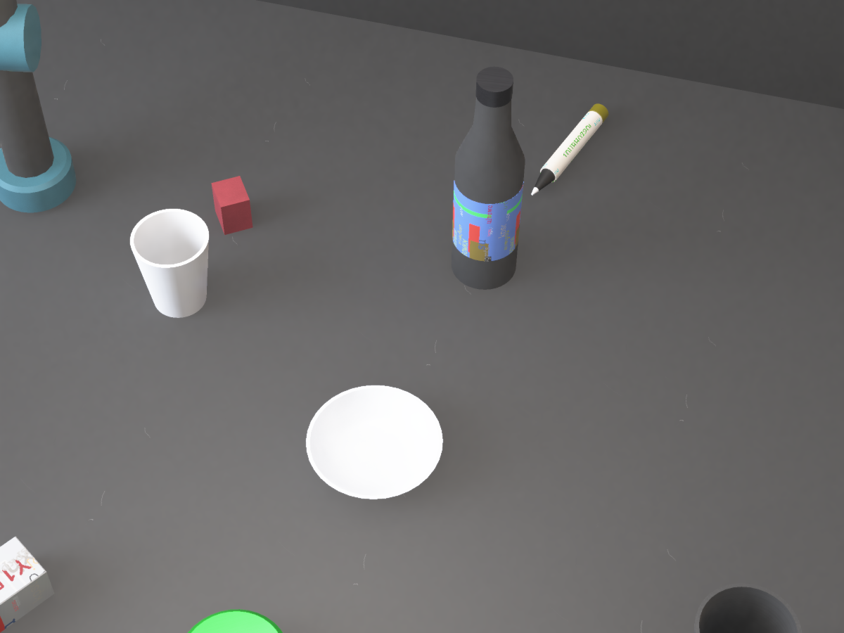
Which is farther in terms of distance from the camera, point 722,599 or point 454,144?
point 454,144

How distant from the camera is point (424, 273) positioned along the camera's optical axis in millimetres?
1424

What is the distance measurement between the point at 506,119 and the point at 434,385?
0.24 meters

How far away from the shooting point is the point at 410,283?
1417mm

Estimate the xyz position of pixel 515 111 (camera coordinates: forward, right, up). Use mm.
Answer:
(1558, 94, 206)

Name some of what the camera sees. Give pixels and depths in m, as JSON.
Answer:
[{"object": "cup", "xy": [173, 247], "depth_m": 1.389}, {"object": "bottle", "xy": [488, 188], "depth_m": 1.309}]

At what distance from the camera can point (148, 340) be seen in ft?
4.51

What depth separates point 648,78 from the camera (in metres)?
1.59

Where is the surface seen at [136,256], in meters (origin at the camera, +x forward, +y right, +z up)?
(1.327, -0.244, 0.052)

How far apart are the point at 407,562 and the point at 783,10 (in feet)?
2.16

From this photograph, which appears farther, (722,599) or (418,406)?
(418,406)

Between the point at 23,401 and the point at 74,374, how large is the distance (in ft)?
0.16

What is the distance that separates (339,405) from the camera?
1.31 m

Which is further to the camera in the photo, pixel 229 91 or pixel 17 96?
pixel 229 91

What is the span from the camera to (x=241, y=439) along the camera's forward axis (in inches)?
51.53

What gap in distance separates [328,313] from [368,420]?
127 millimetres

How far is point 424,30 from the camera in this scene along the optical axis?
1631 mm

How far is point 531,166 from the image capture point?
1.51 m
